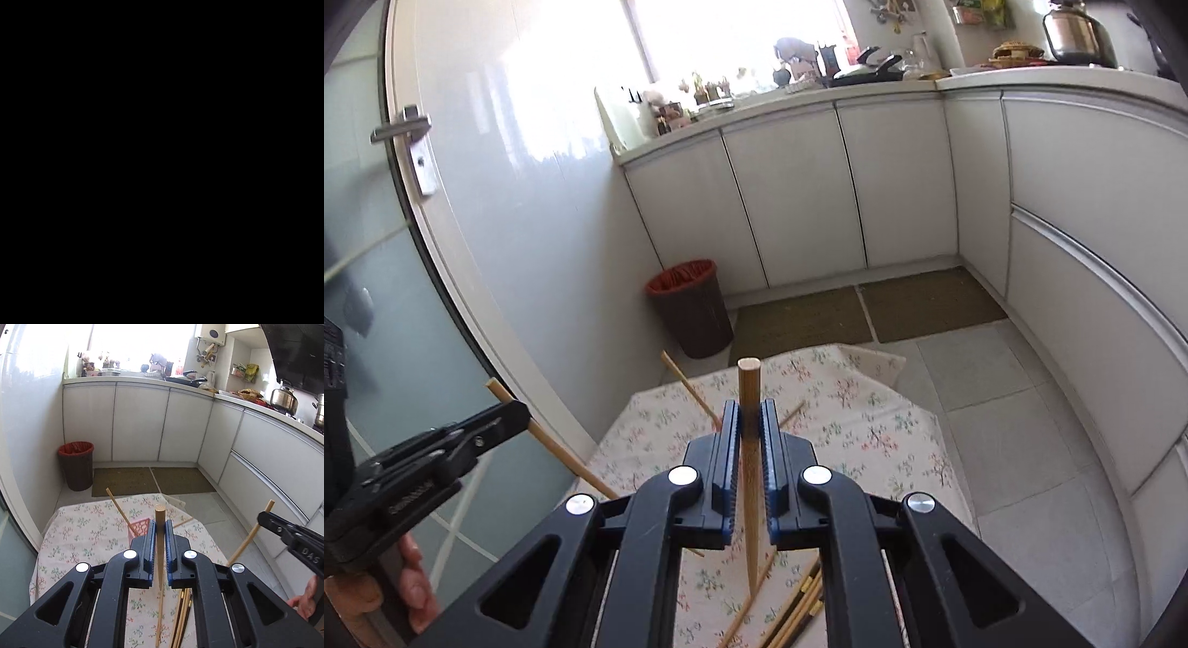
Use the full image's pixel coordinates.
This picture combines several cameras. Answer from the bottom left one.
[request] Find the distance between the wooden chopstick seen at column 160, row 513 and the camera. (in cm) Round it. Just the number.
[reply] 12
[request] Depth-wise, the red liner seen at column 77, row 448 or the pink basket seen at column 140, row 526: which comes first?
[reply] pink basket
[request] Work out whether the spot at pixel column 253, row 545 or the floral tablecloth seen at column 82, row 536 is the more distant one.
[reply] spot at pixel column 253, row 545
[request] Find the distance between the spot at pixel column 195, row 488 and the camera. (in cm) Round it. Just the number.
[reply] 127
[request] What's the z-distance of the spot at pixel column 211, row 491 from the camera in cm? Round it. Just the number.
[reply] 127
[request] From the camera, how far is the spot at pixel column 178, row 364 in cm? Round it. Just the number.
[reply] 133
